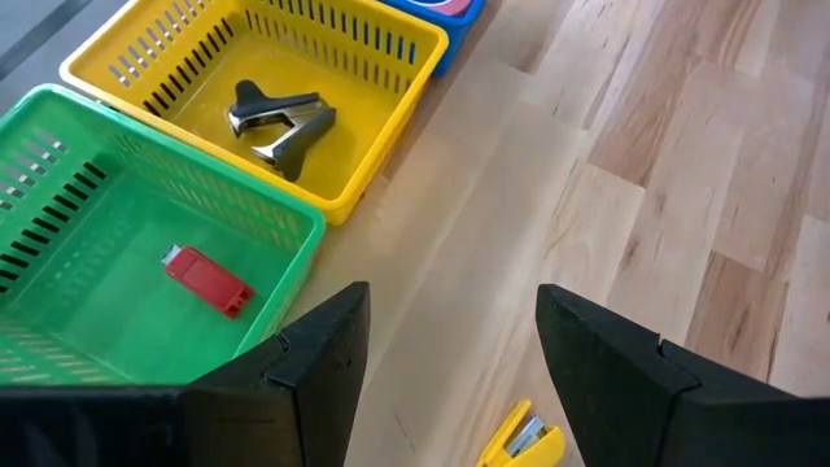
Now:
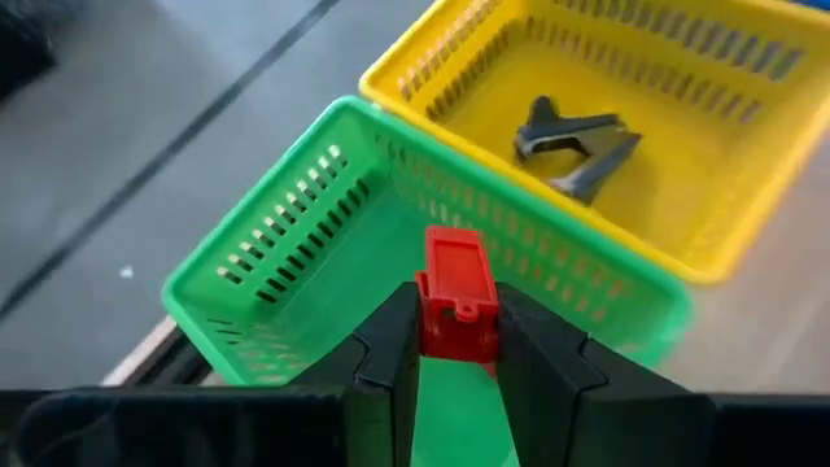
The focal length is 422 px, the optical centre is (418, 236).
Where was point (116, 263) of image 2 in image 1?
out of view
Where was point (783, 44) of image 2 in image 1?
[405, 38]
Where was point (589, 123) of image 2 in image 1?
[294, 101]
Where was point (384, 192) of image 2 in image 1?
[122, 175]
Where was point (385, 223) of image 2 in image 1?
[125, 202]
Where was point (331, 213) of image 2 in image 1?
[59, 197]
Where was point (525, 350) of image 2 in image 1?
on the gripper
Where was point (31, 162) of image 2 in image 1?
out of view
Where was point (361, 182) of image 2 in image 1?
[90, 166]
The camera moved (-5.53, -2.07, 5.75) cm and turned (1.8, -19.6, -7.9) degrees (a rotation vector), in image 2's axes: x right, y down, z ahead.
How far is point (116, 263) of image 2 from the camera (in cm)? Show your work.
In image 1: out of view, so can't triangulate
Depth: about 138.2 cm
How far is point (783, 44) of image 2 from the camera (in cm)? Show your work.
In image 1: (405, 38)
Lens distortion: small
With the camera's turn undone = (405, 38) rotated by (-1.8, 19.6, 7.9) degrees = (581, 53)
Parallax in x = 581 - 783 = -202 px
Pixels from centre = 581 - 418 = 163 px
Depth = (focal length * move right - pixels from centre * move ahead) / parallax = (422 * (-5.53) - 163 * 5.75) / (-202) = (-2333.66 - 937.25) / (-202) = -3270.91 / (-202) = 16.2 cm
